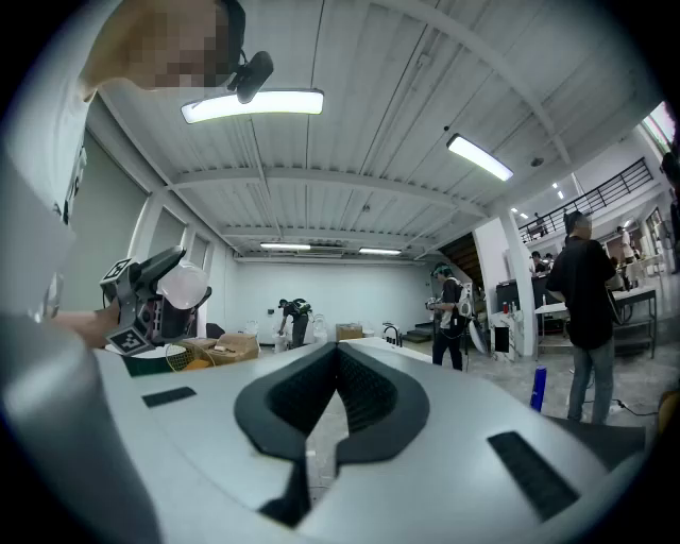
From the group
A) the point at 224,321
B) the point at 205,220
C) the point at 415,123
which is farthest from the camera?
the point at 224,321

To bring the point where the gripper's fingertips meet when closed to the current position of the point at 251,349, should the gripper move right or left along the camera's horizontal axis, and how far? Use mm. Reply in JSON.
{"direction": "left", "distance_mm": 1466}

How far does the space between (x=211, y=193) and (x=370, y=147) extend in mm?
2564

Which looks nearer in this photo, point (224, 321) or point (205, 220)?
point (205, 220)

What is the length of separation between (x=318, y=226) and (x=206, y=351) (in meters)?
3.153

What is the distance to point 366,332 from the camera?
413.9 cm

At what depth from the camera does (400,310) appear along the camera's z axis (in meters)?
5.041

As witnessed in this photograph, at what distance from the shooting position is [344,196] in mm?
2538

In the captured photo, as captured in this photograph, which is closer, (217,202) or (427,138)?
(427,138)

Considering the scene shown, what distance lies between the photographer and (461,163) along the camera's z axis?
168.0 centimetres

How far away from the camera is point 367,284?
5085 millimetres

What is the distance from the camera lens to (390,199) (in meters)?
2.595

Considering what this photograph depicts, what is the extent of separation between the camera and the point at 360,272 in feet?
16.864

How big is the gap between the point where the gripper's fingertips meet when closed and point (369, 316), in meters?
5.055

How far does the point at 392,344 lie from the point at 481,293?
3.310 meters

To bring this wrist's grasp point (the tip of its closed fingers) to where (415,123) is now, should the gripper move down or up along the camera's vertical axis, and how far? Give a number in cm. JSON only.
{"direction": "up", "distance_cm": 156.1}

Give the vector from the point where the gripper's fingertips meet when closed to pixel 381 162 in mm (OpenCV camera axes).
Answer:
(551, -1403, 1726)

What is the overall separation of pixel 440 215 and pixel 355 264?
289.8 cm

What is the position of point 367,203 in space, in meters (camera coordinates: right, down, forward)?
(0.482, -1.116, 2.725)

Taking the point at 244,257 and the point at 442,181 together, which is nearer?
the point at 442,181

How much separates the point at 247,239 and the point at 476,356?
5.828 meters

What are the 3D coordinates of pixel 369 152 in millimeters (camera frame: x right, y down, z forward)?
(355, -1381, 1695)

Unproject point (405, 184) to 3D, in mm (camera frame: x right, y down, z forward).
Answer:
(996, -1247, 2193)

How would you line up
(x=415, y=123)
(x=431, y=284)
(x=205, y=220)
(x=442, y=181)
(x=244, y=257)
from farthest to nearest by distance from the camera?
(x=431, y=284) > (x=244, y=257) > (x=205, y=220) > (x=442, y=181) > (x=415, y=123)

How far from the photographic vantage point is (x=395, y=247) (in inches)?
176.38

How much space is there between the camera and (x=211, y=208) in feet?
8.230

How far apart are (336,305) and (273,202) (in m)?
3.340
